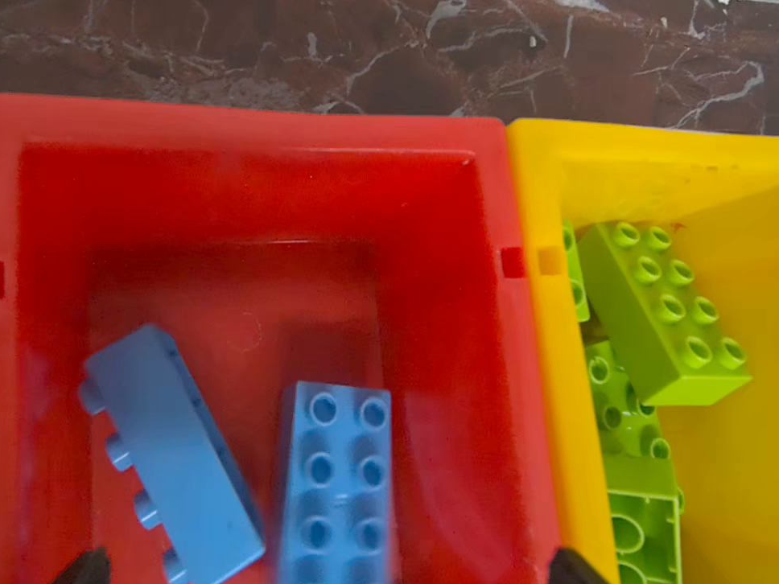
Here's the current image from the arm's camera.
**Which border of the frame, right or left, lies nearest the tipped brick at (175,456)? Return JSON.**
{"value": "left"}

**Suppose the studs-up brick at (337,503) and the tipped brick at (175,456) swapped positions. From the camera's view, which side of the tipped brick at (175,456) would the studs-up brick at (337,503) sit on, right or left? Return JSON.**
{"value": "left"}

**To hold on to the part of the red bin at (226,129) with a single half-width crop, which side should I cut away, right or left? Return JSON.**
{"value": "right"}

